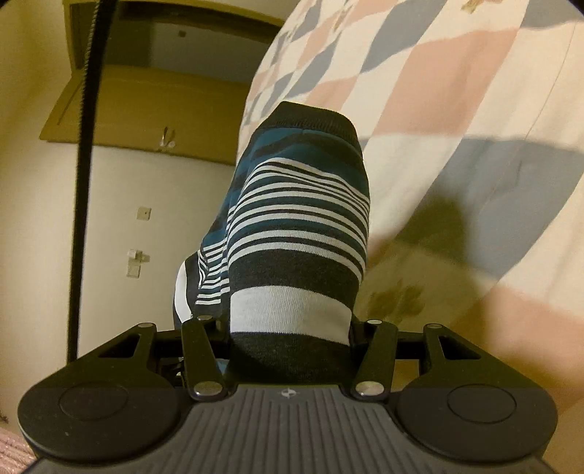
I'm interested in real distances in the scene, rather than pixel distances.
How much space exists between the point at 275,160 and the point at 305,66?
0.569 m

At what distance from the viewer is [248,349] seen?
0.087 m

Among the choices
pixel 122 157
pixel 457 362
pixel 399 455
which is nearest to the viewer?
pixel 399 455

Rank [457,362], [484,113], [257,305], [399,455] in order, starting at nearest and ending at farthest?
1. [399,455]
2. [457,362]
3. [257,305]
4. [484,113]

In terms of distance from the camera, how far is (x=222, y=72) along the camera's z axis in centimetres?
282.8

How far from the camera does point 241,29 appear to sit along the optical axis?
91.81 inches

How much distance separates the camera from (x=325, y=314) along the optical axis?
90mm

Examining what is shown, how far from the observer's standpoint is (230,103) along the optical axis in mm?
1967

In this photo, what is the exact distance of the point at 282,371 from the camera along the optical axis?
8.1 cm

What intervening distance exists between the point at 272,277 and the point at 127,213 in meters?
1.874

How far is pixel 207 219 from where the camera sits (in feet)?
6.018

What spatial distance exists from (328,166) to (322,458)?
0.339ft

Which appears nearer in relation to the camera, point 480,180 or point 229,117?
point 480,180

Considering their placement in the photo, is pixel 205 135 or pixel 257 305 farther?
pixel 205 135

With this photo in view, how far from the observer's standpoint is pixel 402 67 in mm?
257

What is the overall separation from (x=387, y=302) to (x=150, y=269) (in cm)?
168.0

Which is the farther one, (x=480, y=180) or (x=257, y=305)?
(x=480, y=180)

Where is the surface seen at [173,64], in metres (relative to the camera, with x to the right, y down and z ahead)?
(-1.440, -2.236, 2.563)

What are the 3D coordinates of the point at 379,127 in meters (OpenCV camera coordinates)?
(0.110, -0.148, 0.302)

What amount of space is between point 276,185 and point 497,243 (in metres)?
0.166

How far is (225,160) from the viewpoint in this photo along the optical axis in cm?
188.8

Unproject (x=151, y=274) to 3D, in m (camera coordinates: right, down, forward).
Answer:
(-0.901, 0.181, 1.596)

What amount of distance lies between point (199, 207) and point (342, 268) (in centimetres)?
186.7
